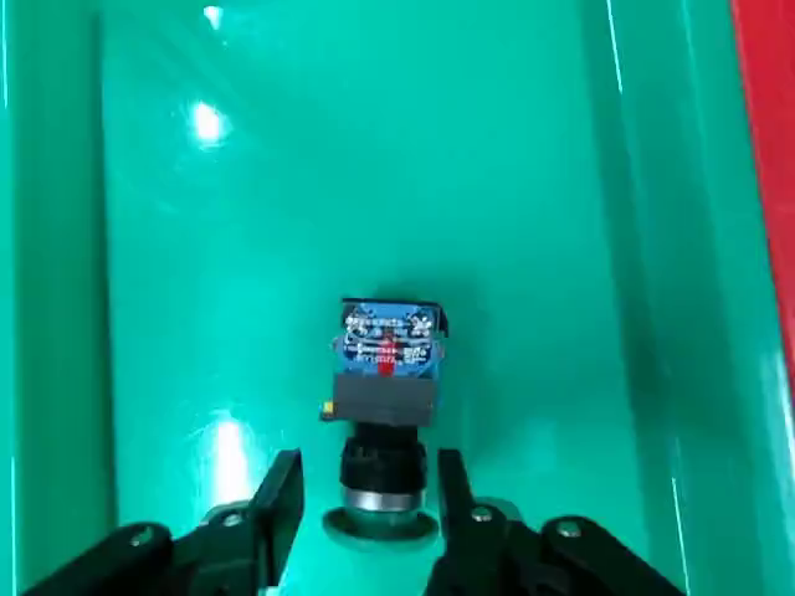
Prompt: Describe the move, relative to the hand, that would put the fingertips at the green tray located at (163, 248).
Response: Roughly 8.8 cm to the left, 7.0 cm up and 4.9 cm forward.

